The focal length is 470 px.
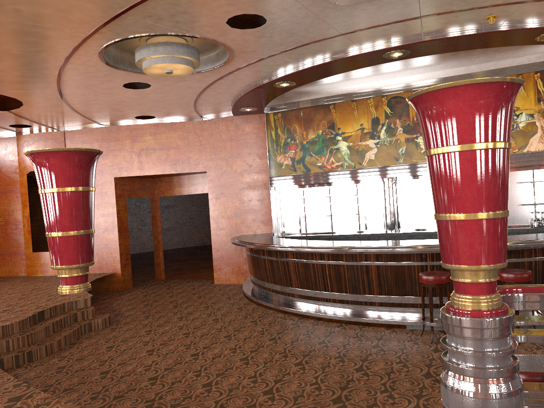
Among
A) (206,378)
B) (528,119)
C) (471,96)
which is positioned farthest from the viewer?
(528,119)

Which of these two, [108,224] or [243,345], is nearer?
[243,345]

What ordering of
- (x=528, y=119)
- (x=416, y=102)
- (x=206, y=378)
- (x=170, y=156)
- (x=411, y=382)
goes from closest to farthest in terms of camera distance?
(x=416, y=102) → (x=411, y=382) → (x=206, y=378) → (x=528, y=119) → (x=170, y=156)

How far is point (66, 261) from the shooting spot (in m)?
2.44

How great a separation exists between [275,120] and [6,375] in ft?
23.3

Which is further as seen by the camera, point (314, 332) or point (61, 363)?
point (314, 332)

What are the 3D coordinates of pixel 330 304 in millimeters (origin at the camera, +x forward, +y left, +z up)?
(6641, -820, -1319)

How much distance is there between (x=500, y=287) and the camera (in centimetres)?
193

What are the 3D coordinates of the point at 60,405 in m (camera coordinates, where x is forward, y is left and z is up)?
(3.20, 1.44, -1.33)

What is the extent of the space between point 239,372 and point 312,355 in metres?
0.85

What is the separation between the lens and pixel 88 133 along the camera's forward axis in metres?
10.2

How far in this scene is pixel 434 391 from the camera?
396 cm

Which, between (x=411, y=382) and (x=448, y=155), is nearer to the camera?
(x=448, y=155)

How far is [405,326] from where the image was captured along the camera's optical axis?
6.15 metres

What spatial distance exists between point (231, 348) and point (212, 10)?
3.70 m

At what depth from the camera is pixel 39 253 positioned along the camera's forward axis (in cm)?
1045

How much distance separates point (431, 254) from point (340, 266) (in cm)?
121

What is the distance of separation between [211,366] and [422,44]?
462cm

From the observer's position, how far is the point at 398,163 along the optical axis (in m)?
8.78

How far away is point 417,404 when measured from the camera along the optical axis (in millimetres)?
3747

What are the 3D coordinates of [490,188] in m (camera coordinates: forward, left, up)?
(1.54, -0.71, 0.07)

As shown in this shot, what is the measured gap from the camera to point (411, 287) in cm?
594

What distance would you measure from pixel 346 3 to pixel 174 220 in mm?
17188
